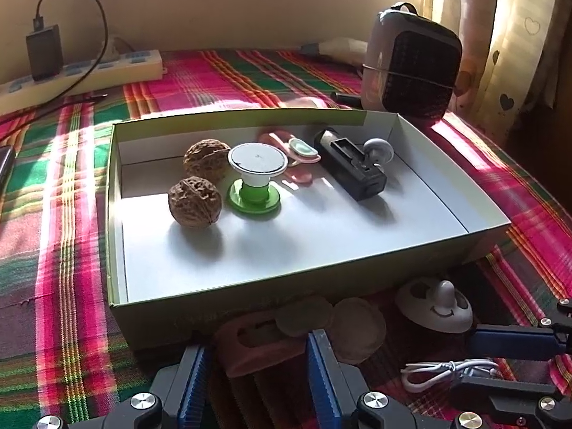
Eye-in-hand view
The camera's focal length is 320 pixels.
**Find the true width of the walnut at (x=195, y=202). Tell me briefly.**
Looks like 2.9cm.

**I'm trying to figure out if the walnut at (x=195, y=202) or the white suction hook at (x=378, y=150) is closer to the camera. Which? Tell me briefly.**
Pretty sure it's the walnut.

